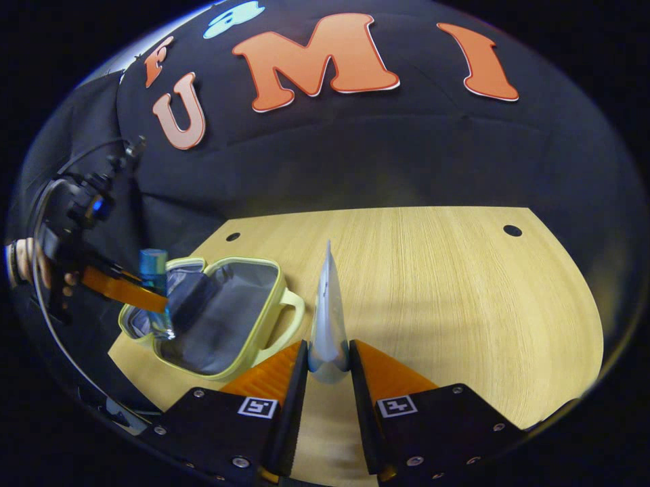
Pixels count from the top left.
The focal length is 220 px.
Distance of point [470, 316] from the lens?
Approximately 28.0 centimeters

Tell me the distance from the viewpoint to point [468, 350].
Approximately 23.1 centimeters

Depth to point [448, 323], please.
Approximately 28.4 centimeters

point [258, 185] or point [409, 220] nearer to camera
Point [409, 220]

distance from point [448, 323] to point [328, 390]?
Approximately 21.6 centimeters

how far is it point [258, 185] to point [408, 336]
Approximately 62.3 centimeters

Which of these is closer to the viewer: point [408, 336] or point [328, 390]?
Point [328, 390]

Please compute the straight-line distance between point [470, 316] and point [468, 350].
Approximately 7.0 centimeters

